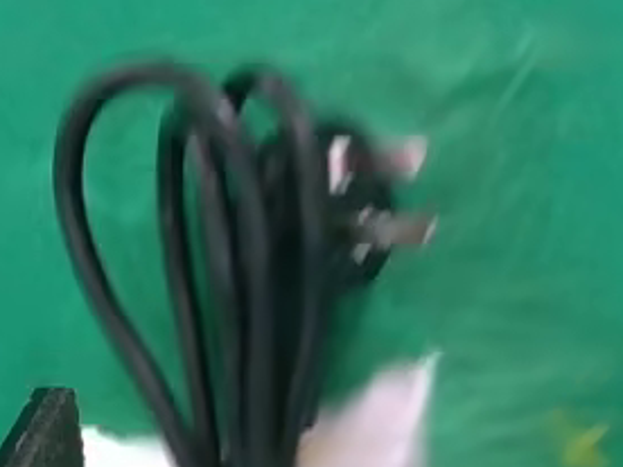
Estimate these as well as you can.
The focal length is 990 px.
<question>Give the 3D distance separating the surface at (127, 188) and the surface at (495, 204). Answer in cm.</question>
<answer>7.5 centimeters or so.</answer>
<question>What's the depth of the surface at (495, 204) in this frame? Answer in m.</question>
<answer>Around 0.181 meters.</answer>
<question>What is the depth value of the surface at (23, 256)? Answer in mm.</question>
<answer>Somewhere near 211 millimeters.</answer>
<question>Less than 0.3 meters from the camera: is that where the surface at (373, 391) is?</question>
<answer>yes</answer>
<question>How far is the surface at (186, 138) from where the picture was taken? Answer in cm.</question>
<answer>The camera is 19.1 centimeters from the surface at (186, 138).</answer>
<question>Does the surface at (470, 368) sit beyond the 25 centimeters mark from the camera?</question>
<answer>no</answer>
